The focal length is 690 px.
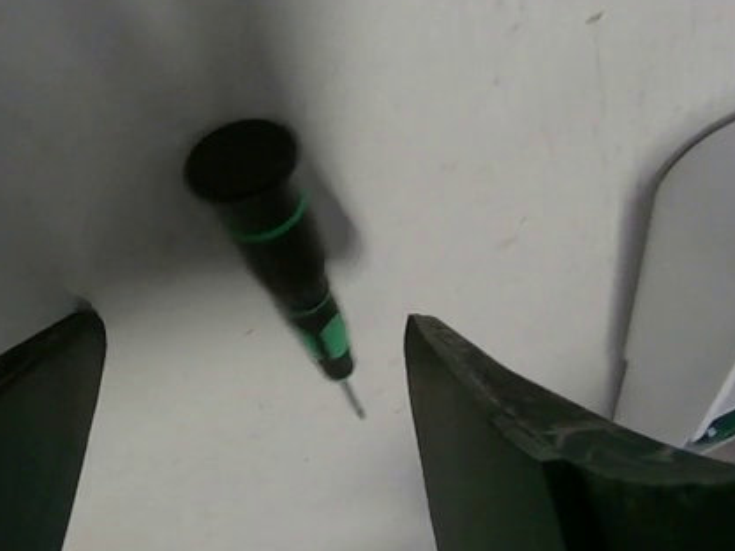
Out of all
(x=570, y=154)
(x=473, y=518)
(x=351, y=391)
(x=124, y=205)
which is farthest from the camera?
(x=351, y=391)

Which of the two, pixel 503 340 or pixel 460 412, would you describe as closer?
pixel 460 412

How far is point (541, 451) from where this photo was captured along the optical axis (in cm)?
7.9

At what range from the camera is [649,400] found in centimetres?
30.4

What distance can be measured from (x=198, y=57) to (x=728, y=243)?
0.469ft

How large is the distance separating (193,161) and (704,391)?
0.198 m

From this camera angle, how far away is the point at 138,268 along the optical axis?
0.449ft

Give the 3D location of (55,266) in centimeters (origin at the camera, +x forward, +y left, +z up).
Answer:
(12.6, 6.0, 0.2)

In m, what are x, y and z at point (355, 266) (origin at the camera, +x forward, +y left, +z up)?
(0.170, 0.003, 0.002)

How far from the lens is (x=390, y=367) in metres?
0.223

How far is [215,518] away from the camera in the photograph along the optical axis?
266 millimetres

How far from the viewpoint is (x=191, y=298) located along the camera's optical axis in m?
0.152

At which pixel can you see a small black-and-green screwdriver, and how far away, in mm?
[275,250], 124 mm

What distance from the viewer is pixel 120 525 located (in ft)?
0.769

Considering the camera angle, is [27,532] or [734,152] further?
[734,152]

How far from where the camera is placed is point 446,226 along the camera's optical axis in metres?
0.173

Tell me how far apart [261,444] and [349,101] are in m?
0.139

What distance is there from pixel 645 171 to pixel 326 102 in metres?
0.107
